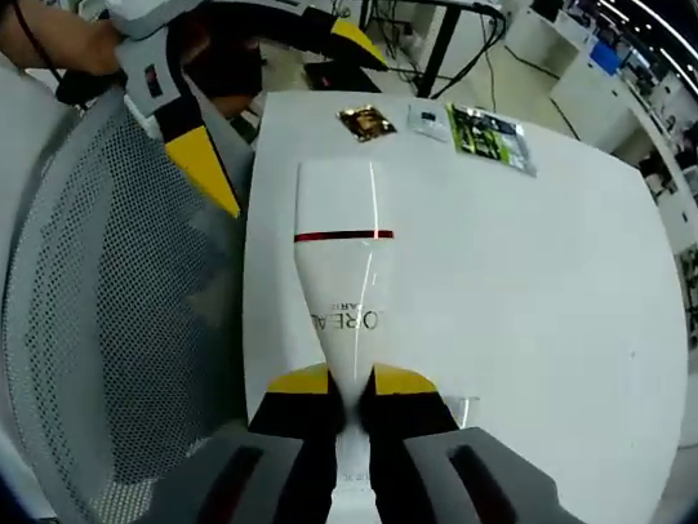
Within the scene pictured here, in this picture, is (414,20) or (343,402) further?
(414,20)

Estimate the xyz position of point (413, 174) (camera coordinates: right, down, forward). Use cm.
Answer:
(7.7, -10.4, 30.8)

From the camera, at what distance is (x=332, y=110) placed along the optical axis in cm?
33.3

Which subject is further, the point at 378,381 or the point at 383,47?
the point at 383,47

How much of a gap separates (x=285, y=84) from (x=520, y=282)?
64.84 inches

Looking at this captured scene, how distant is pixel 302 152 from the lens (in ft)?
0.98

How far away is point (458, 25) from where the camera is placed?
1137 mm

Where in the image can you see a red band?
(343, 235)

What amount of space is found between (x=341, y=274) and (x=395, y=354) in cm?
16.0

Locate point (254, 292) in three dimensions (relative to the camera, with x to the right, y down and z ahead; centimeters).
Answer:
(-8.6, 2.8, 24.0)

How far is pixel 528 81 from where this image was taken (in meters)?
1.89

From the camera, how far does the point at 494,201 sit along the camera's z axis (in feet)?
1.02

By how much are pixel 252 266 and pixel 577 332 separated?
1.336 ft

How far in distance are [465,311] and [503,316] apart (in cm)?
5.2

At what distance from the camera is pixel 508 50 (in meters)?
2.14

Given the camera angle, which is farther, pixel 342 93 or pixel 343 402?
pixel 342 93

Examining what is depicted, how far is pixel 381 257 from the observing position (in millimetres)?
106

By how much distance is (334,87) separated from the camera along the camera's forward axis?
128.1 centimetres
